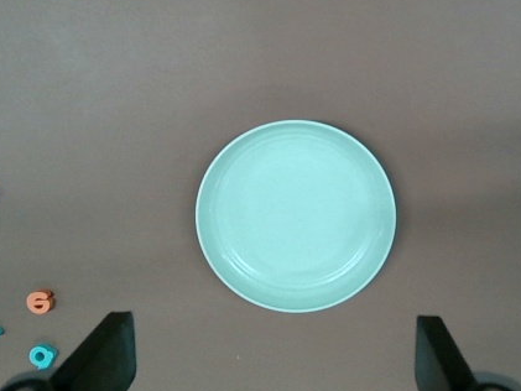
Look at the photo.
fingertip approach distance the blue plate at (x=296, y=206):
0.330 metres.
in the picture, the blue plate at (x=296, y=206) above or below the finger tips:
Above.
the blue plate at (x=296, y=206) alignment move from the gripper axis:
0.001 metres left, then 0.035 metres down.
